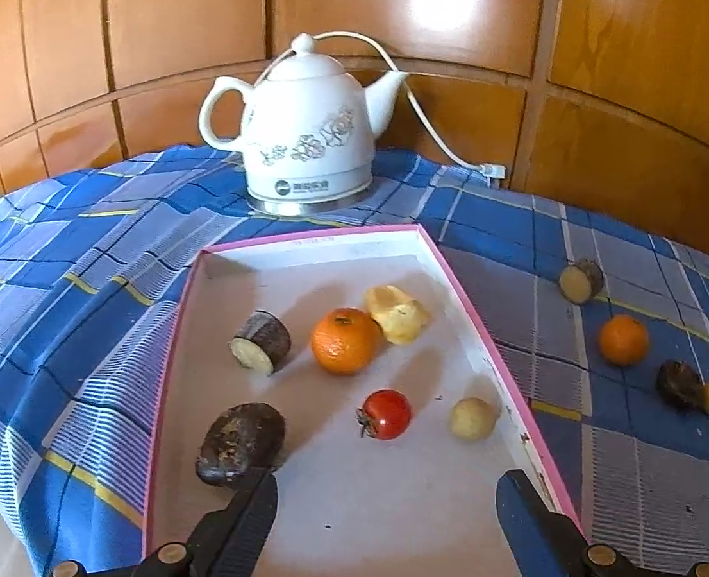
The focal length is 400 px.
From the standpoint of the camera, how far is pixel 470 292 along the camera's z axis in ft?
1.017

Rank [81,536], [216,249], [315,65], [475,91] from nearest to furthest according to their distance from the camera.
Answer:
[81,536]
[216,249]
[315,65]
[475,91]

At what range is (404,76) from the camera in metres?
0.393

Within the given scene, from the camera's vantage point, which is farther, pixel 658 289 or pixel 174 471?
pixel 658 289

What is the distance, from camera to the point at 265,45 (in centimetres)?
52.7

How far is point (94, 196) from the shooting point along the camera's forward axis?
57.1 cm

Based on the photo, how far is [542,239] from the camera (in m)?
0.399

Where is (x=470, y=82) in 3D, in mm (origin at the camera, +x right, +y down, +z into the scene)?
(148, -291, 474)

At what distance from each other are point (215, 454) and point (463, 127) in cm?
51.4

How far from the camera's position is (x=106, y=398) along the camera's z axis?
20.7 cm

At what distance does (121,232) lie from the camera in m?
0.397

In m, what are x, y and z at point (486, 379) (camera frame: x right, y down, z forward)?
(0.078, 0.052, 0.219)

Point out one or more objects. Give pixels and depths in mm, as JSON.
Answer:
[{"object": "red tomato", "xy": [384, 414], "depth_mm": 187}, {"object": "small tan fruit", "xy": [473, 418], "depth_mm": 187}, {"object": "pink-rimmed white tray", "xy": [471, 332], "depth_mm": 238}, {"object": "dark brown fruit", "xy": [239, 443], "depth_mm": 165}, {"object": "white ceramic kettle", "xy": [305, 127], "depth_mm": 374}]

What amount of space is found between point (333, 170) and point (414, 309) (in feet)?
0.746

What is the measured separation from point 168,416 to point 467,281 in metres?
0.248

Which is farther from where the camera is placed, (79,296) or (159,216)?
(159,216)

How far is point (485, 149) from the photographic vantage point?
52.1cm

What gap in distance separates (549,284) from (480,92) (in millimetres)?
307
